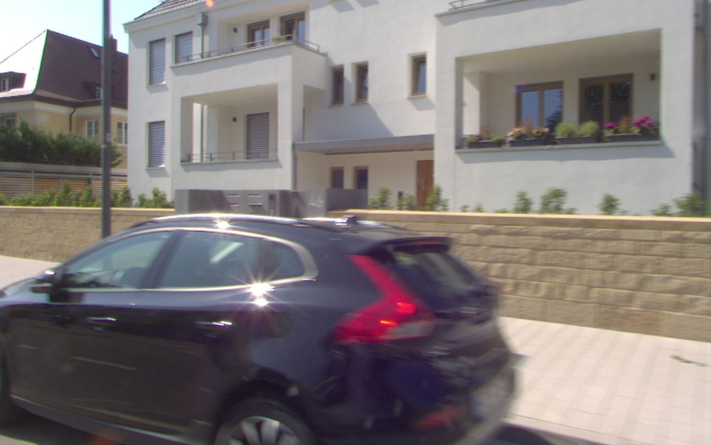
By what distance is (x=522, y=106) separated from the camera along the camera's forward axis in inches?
522

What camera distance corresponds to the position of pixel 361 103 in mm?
14990

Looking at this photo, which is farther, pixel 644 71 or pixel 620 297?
pixel 644 71

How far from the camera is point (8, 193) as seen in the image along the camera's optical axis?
18.5 meters

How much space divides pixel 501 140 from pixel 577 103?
248cm

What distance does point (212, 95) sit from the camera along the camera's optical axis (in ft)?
55.1

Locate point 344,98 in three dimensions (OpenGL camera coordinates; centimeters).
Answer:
(-29, 342, -1526)

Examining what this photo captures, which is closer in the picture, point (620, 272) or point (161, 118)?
point (620, 272)

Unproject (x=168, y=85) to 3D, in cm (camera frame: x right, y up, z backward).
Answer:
(-686, 484, -1976)

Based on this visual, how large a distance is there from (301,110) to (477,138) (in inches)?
210

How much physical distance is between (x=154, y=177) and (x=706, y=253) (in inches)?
736

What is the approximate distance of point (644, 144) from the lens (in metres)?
9.71

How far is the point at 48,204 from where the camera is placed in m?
13.5

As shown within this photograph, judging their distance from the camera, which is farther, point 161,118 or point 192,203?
point 161,118

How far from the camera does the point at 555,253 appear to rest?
6.45 m

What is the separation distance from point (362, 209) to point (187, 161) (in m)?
10.2

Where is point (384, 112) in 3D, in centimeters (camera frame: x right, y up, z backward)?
(80, 291, -1456)

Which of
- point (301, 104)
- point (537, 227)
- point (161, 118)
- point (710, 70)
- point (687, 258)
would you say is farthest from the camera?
point (161, 118)

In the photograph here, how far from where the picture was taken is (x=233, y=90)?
52.5 feet

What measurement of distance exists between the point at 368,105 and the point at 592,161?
21.6 feet

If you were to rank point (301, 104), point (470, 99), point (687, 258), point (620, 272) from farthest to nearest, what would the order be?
point (301, 104), point (470, 99), point (620, 272), point (687, 258)

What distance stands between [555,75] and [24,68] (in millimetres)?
33779

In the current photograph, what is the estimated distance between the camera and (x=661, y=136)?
9821 millimetres
